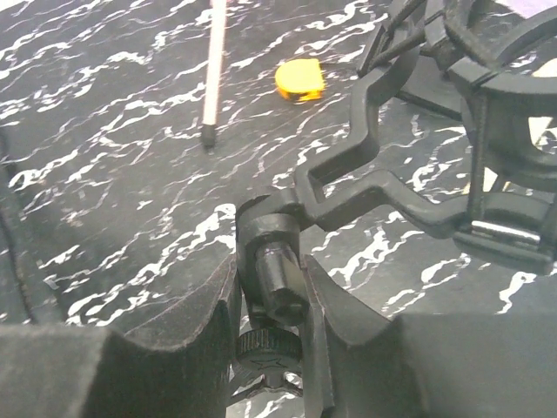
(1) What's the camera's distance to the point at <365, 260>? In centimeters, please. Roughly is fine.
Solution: 39 centimeters
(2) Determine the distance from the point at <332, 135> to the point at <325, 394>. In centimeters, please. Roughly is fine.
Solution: 41 centimeters
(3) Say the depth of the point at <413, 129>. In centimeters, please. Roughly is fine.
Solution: 46 centimeters
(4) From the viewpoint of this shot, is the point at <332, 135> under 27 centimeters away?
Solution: no
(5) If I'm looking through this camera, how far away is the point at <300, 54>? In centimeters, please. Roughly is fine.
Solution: 53 centimeters
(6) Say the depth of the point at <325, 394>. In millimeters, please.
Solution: 73 millimeters
